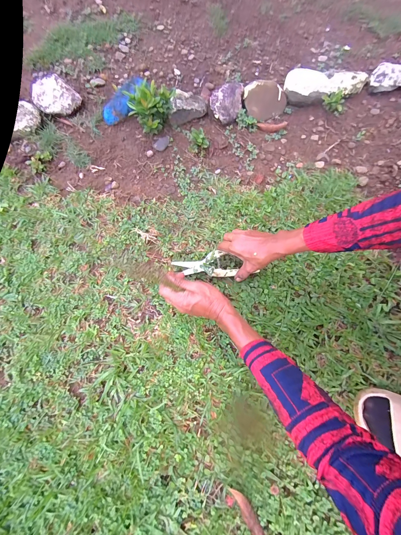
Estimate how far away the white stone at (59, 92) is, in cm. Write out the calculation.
Endpoints: (31, 98), (82, 98)
Physical span ≈ 15.5 cm
Span in the image = 82 − 31 = 51 px
Focal length ≈ 230 px
Distance from the camera = focal length × physical span / span in the image = 230 × 15.5 / 51 = 69.9 cm
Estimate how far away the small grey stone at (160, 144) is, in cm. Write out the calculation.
Endpoints: (155, 150), (169, 136)
Physical span ≈ 5.5 cm
Span in the image = √((169 − 155)² + (150 − 136)²) = 20 px
Distance from the camera = focal length × physical span / span in the image = 230 × 5.5 / 20 = 63.2 cm
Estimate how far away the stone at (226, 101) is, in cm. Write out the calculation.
Endpoints: (226, 82), (226, 125)
Physical span ≈ 12.2 cm
Span in the image = 125 − 82 = 43 px
Distance from the camera = focal length × physical span / span in the image = 230 × 12.2 / 43 = 65.3 cm
